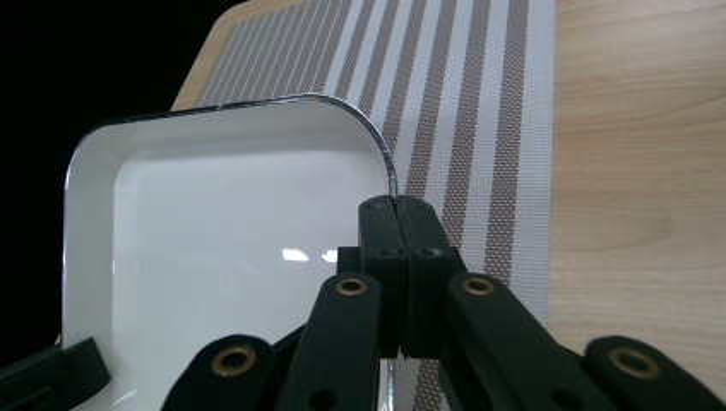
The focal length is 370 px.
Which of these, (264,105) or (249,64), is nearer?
(264,105)

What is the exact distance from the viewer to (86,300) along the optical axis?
166 mm

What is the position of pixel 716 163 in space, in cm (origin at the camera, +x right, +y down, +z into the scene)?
(13.8, -1.6, 14.4)

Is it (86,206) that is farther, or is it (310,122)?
(86,206)

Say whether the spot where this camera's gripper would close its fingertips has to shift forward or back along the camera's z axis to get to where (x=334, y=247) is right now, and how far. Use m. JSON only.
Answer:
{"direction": "forward", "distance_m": 0.033}

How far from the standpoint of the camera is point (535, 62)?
20.1 cm

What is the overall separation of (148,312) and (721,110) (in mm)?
263

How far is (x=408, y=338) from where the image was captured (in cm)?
7.9

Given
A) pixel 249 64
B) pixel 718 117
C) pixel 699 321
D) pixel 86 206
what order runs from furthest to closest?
1. pixel 249 64
2. pixel 86 206
3. pixel 718 117
4. pixel 699 321

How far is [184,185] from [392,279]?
0.456ft

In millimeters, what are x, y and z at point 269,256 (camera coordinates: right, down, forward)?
(-40, 22, 161)

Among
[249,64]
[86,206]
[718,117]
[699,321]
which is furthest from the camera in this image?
[249,64]

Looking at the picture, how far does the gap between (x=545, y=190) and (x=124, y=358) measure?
0.208m

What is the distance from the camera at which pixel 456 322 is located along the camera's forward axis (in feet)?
0.220

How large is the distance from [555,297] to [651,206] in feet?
0.173

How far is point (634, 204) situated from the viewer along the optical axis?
0.150 m

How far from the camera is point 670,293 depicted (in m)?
0.133

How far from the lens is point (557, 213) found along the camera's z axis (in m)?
0.162

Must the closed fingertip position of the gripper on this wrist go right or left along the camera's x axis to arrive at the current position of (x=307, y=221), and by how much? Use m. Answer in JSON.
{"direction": "left", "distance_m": 0.032}

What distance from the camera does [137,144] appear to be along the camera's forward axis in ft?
0.595

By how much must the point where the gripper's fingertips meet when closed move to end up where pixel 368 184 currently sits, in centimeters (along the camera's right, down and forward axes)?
(-0.6, -1.5, 3.8)

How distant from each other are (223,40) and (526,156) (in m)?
0.331

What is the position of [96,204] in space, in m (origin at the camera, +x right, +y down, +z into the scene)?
(-0.126, 0.000, 0.176)

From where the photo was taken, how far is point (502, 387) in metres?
0.050

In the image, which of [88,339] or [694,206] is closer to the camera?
[694,206]

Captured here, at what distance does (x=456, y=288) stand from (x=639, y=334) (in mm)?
105

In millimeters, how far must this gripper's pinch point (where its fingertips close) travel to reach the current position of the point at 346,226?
37
